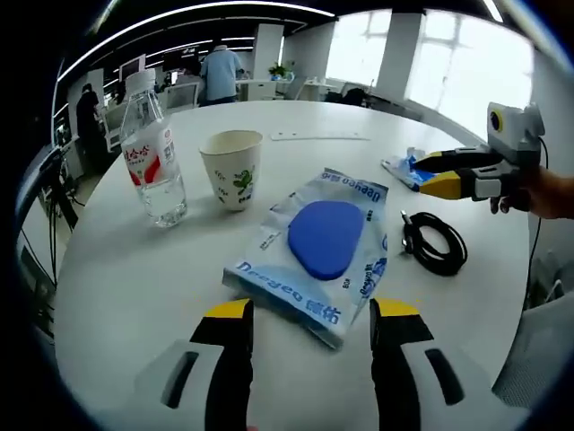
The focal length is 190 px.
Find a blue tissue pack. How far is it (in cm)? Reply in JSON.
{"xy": [326, 291], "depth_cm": 15.3}
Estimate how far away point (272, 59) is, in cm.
391.7
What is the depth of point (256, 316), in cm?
13.6
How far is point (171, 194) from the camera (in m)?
0.167
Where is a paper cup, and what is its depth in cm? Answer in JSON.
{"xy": [236, 170], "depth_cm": 17.5}
